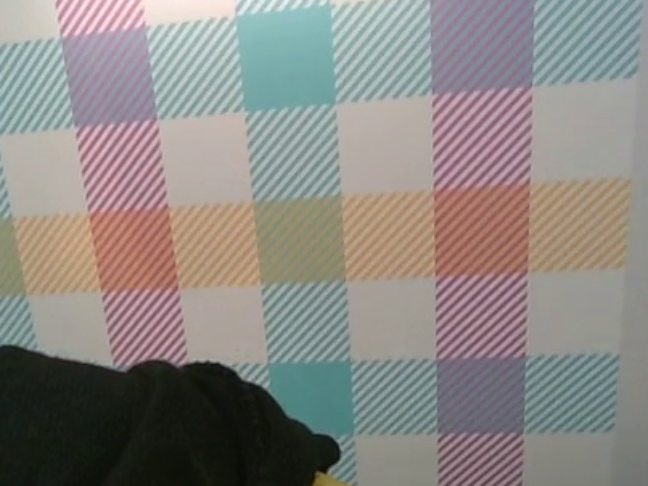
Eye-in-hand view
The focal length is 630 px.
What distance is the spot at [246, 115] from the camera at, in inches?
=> Measured from the camera, the spot at [246, 115] is 24in away.
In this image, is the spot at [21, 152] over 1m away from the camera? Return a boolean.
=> False
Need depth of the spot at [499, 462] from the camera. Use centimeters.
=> Seen from the camera, the spot at [499, 462] lies at a depth of 69cm.
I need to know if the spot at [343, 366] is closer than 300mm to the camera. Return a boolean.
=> False
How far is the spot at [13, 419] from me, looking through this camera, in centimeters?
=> The spot at [13, 419] lies at roughly 7cm from the camera.
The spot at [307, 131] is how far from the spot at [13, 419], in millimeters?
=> Between the spot at [13, 419] and the spot at [307, 131], the distance is 552mm.
